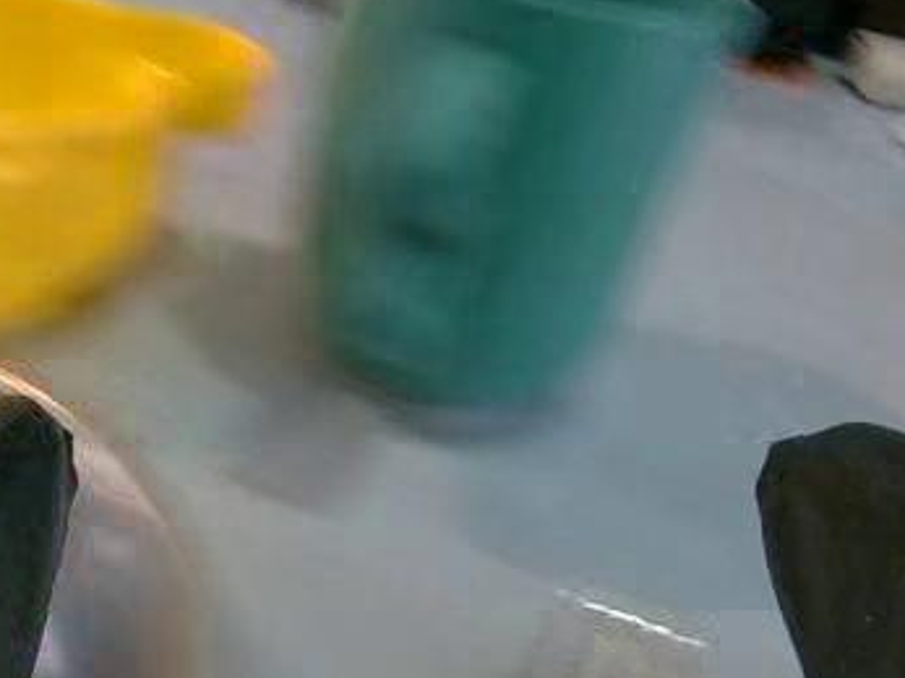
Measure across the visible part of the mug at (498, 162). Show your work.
Actual span ≈ 6.7 cm
Opposite edges: (332, 84), (644, 231)
Span in the image = √((644 − 332)² + (231 − 84)²) = 345 px
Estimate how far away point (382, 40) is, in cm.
19.2
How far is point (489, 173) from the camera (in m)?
0.190
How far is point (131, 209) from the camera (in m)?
0.227
